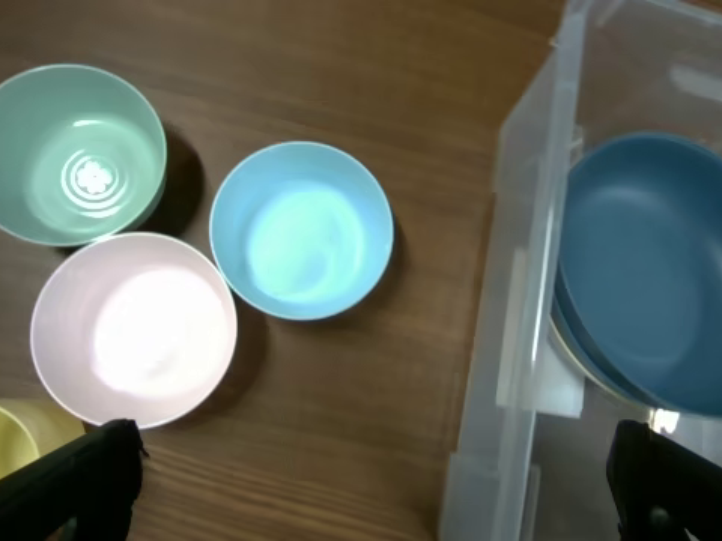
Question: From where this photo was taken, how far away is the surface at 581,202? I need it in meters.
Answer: roughly 0.376 meters

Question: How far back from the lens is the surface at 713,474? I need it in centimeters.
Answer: roughly 6.8 centimeters

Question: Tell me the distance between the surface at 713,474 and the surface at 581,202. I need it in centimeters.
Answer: roughly 34.2 centimeters

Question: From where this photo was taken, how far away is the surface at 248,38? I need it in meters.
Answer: roughly 0.388 meters

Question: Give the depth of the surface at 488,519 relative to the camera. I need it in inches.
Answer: roughly 9.8 inches

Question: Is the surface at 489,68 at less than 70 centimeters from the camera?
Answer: yes

